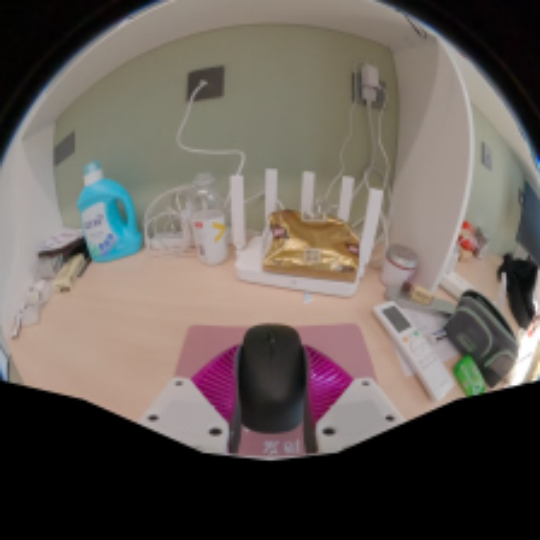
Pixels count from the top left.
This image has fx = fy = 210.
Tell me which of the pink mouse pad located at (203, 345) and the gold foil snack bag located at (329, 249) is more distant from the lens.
the gold foil snack bag
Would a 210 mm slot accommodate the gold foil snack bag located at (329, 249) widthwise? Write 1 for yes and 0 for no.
1
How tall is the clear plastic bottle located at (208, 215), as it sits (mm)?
175 mm
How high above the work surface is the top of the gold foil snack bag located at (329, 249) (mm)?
121 mm
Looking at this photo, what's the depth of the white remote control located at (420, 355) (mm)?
223 mm
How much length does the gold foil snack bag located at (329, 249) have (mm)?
141 mm
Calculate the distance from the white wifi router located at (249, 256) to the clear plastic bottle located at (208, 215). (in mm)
110 mm
